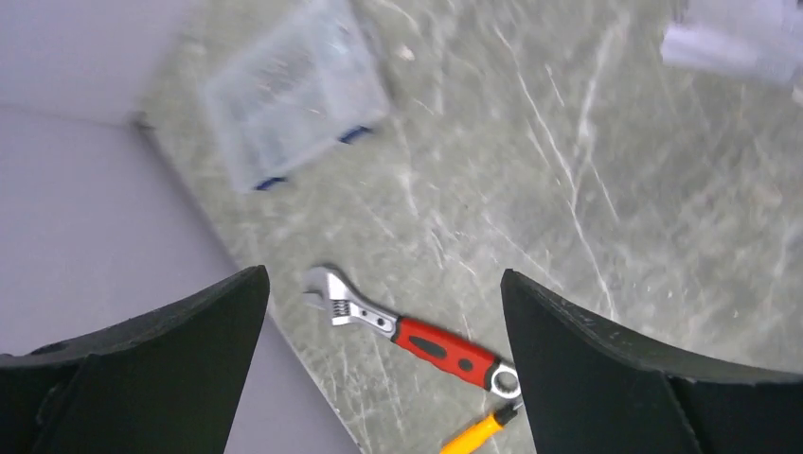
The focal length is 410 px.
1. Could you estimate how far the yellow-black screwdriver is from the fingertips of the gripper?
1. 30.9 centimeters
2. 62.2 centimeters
1
